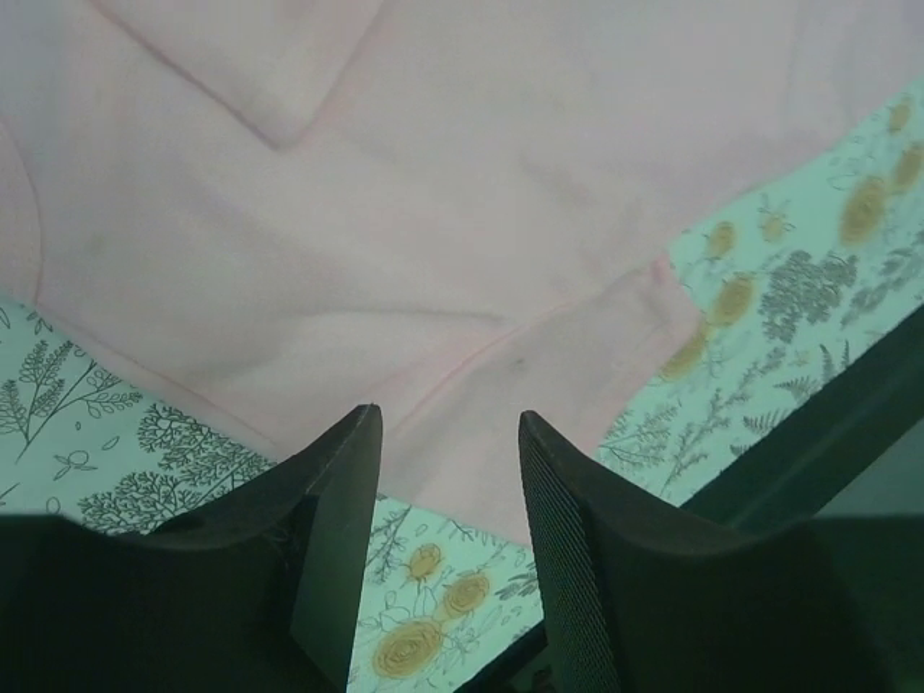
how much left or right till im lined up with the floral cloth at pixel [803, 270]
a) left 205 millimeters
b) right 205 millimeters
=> b
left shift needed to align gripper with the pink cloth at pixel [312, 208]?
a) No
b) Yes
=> b
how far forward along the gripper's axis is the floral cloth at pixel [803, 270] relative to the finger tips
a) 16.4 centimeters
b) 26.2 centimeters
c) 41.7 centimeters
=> a
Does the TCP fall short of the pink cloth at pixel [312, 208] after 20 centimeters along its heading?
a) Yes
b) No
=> b
